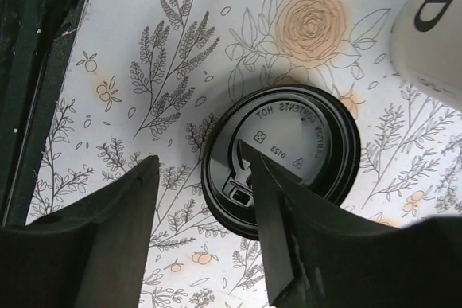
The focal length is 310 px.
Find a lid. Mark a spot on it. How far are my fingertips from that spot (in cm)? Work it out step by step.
Where the fingertips would meet: at (204, 162), depth ~ 14.9 cm
Lid: at (297, 124), depth ~ 18.0 cm
Ahead = object depth - fingertip depth = 18.0 - 14.9 = 3.1 cm
Right of the fingertips ~ 5.3 cm
Down from the fingertips ~ -1.8 cm
Straight-line distance = sqrt(ahead**2 + right**2 + down**2) = sqrt(3.1**2 + 5.3**2 + (-1.8)**2) = 6.4 cm
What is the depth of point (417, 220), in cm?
23.3
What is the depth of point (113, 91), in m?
0.159
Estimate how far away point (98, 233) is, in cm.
6.8
